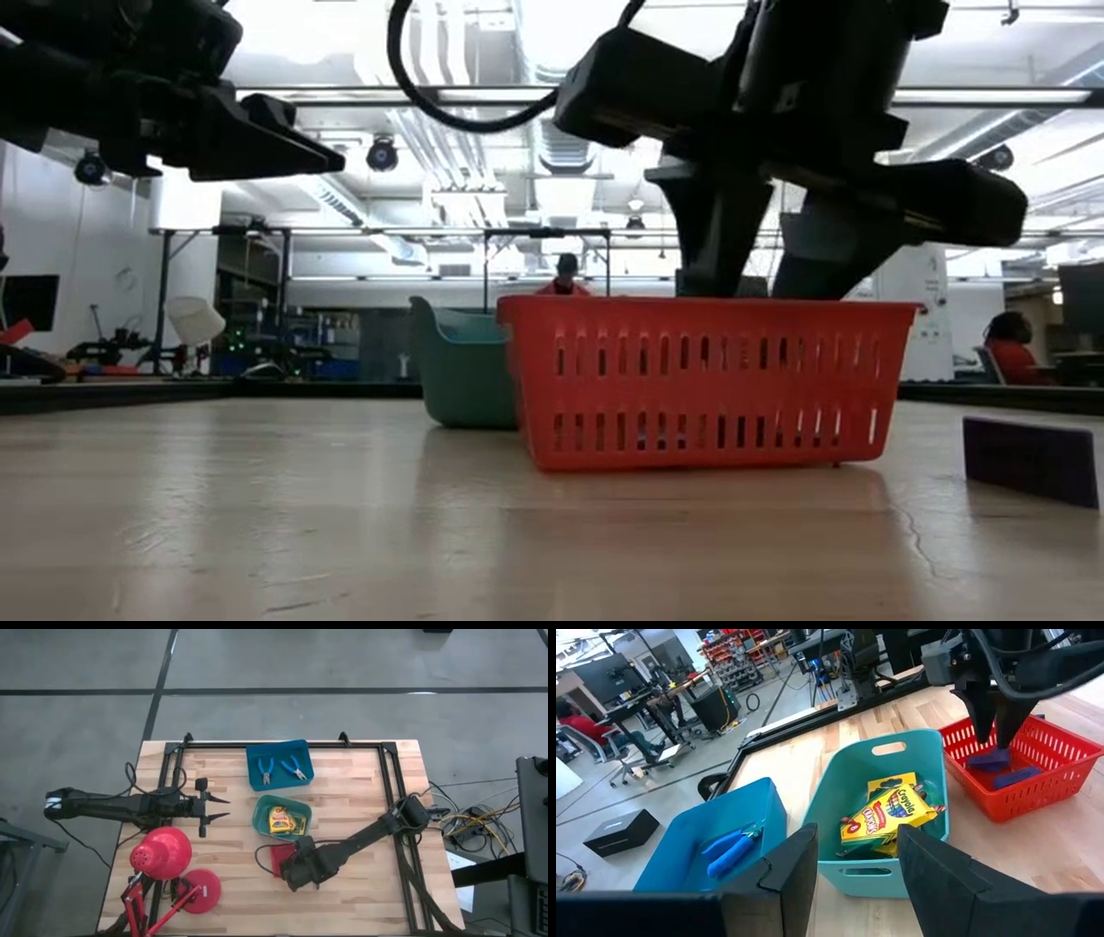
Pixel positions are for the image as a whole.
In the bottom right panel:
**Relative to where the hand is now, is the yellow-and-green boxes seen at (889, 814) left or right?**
Right.

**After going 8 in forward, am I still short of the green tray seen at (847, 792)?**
Yes.

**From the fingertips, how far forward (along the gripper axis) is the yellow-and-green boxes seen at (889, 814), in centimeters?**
17.3 cm.

